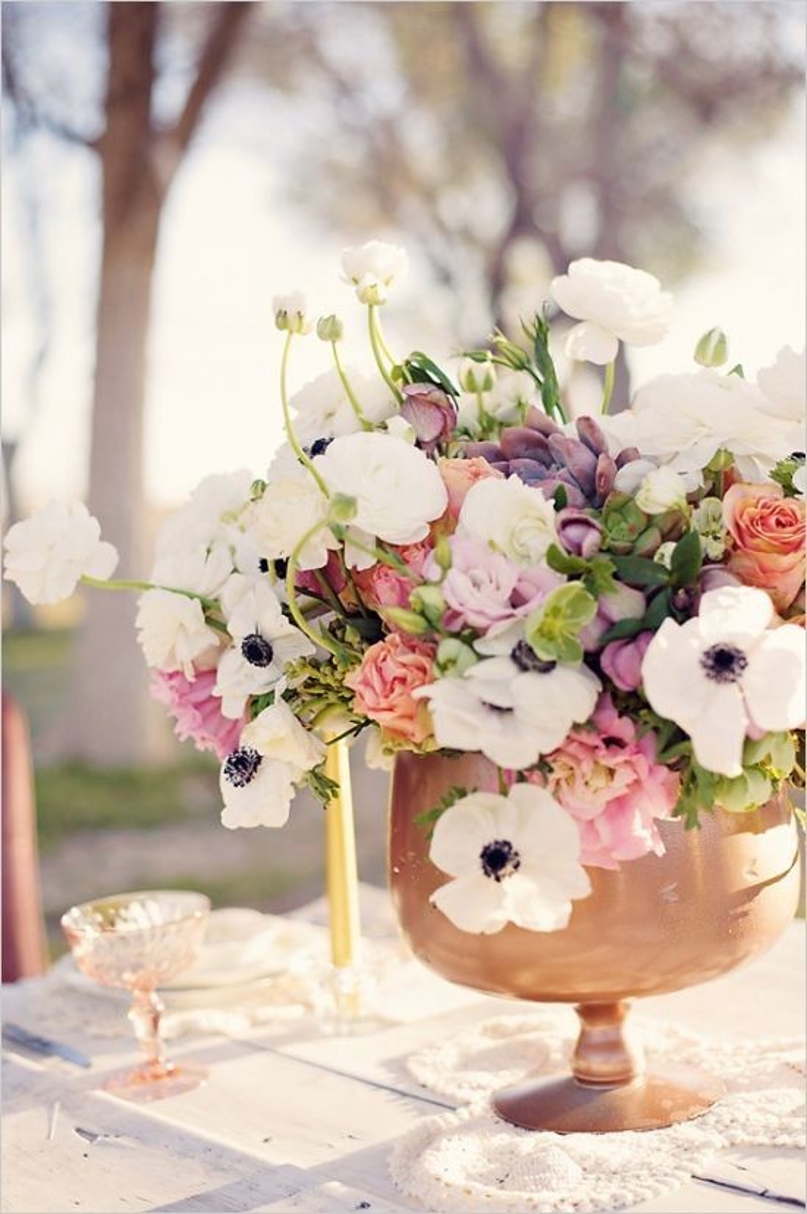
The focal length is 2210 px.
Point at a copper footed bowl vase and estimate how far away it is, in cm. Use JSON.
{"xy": [606, 944], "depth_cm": 108.3}
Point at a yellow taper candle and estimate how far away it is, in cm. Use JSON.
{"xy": [341, 862], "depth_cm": 136.2}
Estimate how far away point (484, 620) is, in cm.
99.3
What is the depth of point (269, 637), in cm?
110.4
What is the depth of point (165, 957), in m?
1.298
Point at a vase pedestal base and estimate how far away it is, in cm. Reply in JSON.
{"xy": [608, 1103], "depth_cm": 116.2}
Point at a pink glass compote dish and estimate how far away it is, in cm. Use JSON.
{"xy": [138, 969], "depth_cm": 129.5}
